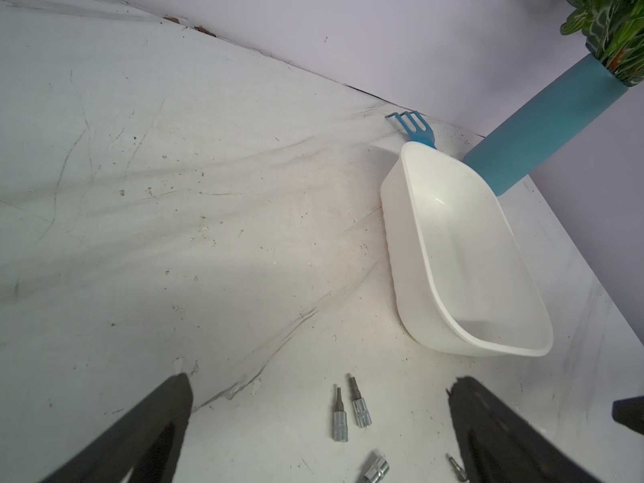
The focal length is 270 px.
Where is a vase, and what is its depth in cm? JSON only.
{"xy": [576, 98], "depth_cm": 38.6}
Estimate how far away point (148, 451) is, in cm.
7.4
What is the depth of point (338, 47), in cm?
43.7
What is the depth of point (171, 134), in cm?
27.9
